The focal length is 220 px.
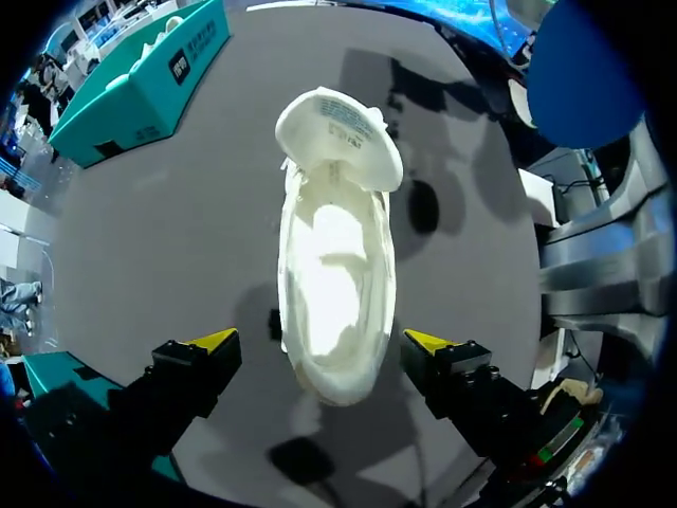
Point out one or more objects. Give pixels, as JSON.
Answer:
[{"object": "shoe", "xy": [333, 270]}]

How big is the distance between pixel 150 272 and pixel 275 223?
0.18m

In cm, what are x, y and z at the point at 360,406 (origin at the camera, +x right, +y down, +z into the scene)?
(3.3, 17.5, 21.0)

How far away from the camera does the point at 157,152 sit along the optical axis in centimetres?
24.3

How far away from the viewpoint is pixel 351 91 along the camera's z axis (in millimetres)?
286

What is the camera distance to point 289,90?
0.910 feet

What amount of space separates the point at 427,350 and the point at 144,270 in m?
0.31

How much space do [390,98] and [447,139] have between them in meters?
0.11

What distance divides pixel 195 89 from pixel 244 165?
0.781 ft

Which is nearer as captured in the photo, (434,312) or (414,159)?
(434,312)

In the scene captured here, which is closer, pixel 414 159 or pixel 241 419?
pixel 241 419

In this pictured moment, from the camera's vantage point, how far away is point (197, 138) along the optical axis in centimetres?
25.2

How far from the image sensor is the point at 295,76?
285mm

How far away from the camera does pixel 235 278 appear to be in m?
0.23

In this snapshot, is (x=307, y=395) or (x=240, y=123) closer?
(x=307, y=395)

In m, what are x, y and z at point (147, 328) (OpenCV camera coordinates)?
(-0.236, 0.096, 0.203)

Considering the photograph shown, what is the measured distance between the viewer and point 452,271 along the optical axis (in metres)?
0.24

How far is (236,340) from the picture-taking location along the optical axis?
0.304 feet
